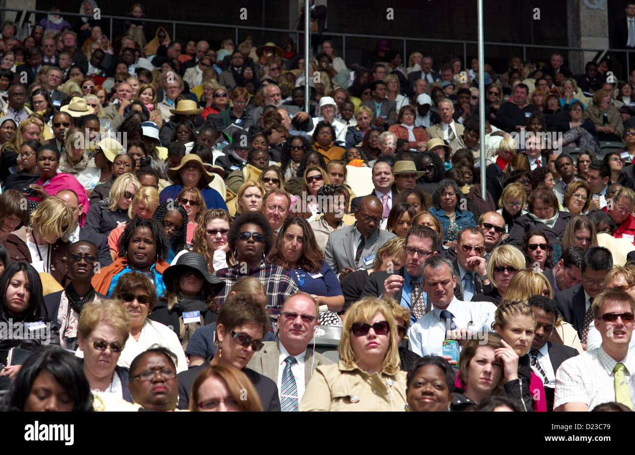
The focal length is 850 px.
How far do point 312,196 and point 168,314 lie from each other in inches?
139

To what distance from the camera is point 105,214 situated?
871 cm

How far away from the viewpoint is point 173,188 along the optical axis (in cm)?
933

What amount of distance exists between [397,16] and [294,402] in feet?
69.8

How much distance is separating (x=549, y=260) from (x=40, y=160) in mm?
5488

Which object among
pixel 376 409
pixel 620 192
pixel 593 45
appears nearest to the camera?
pixel 376 409

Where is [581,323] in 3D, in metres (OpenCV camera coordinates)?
(2.19, 0.80, 7.08)

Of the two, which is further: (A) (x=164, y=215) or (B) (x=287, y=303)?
(A) (x=164, y=215)

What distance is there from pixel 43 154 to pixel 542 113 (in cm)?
933

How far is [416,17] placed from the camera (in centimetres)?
2538

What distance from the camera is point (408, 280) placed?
6.97 m

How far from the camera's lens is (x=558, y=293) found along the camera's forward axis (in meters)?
7.29

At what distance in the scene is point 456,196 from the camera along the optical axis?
9.33 metres

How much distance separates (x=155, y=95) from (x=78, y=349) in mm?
7553

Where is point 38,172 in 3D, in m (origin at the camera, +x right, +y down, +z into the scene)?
(-3.16, -0.62, 9.66)

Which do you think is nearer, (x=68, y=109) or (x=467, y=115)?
(x=68, y=109)

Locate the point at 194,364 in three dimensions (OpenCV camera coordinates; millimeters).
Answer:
(-806, 899, 5578)

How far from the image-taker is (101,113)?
11766mm

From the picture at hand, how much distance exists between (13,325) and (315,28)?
46.3ft

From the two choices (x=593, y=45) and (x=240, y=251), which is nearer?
(x=240, y=251)

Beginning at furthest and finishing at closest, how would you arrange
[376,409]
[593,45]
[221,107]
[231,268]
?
1. [593,45]
2. [221,107]
3. [231,268]
4. [376,409]

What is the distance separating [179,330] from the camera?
20.4 feet

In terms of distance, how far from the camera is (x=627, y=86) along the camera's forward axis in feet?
57.1
